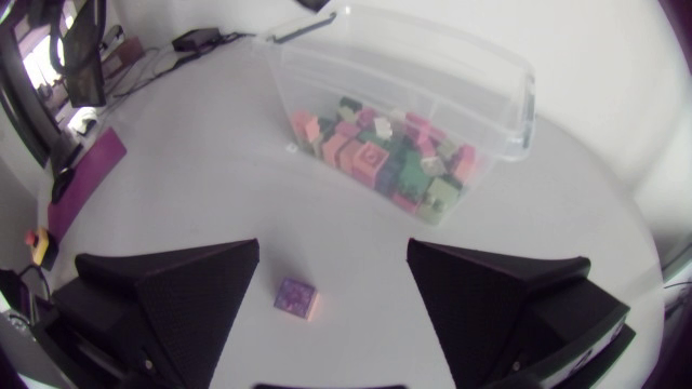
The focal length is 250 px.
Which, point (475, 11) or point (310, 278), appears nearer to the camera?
point (310, 278)

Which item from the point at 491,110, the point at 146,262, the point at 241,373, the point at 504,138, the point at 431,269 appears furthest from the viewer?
the point at 491,110

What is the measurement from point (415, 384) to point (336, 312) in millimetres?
117

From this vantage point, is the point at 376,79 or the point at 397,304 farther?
the point at 397,304

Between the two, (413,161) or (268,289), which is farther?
(268,289)

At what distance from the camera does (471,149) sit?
15.6cm

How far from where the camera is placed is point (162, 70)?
677mm

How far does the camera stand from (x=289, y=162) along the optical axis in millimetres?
354

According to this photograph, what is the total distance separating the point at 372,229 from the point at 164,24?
4.954 feet

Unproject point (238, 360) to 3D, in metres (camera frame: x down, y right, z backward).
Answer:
(0.190, -0.104, -0.195)

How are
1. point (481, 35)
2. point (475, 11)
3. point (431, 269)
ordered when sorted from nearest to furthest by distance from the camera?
point (431, 269) → point (475, 11) → point (481, 35)

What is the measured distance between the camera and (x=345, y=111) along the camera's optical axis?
0.23 m

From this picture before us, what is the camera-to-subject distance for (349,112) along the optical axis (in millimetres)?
225

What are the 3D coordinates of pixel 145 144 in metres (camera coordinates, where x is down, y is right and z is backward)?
(-0.083, -0.421, -0.419)

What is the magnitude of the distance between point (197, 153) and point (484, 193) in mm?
466

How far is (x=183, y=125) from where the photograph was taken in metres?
0.44

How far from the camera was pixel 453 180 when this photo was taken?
199 mm

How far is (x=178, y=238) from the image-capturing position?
28.6 centimetres

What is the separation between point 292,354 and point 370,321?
88 mm

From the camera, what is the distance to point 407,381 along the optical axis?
17.7 centimetres

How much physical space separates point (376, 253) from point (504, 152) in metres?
0.18

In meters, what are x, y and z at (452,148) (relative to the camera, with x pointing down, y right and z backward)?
(-0.025, 0.088, -0.171)

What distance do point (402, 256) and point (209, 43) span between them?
0.94 meters
